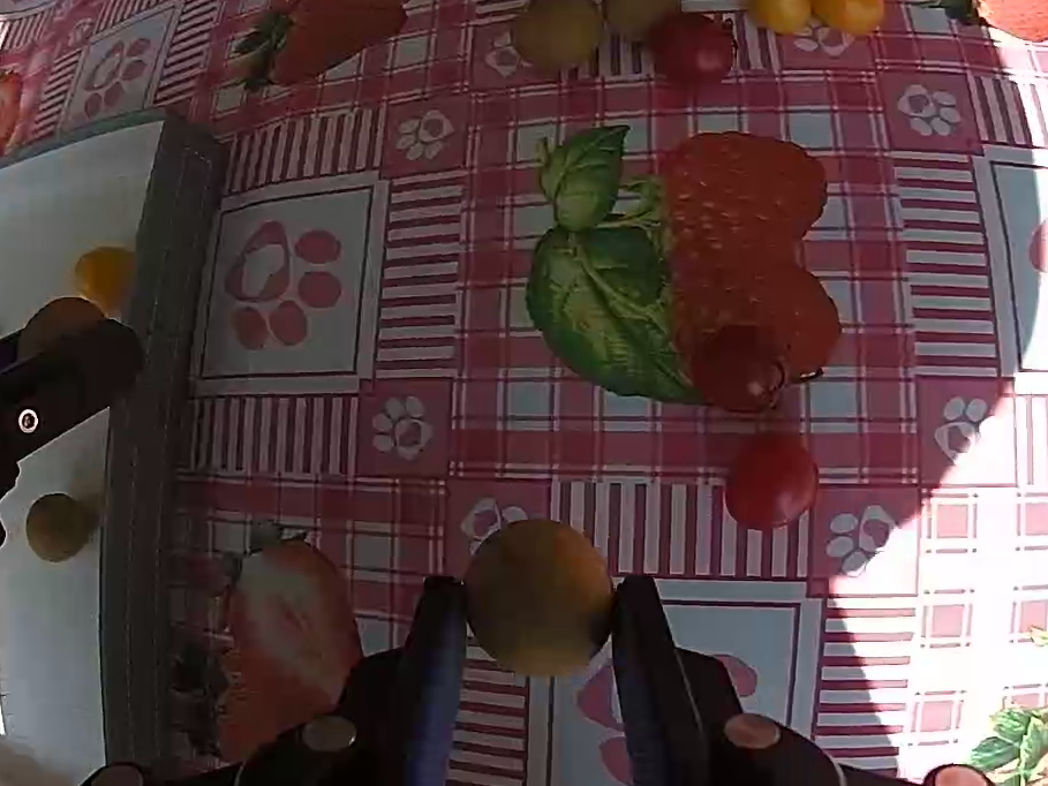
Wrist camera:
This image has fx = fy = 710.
1. In the camera image, which way should you move to go from the red tomato at column 773, row 480 toward the kiwi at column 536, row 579, right or left?
Left.
2. If the red tomato at column 773, row 480 had been mistakenly moved to exactly where the kiwi is, which way would it need to go back in the image, left or right?
Right.
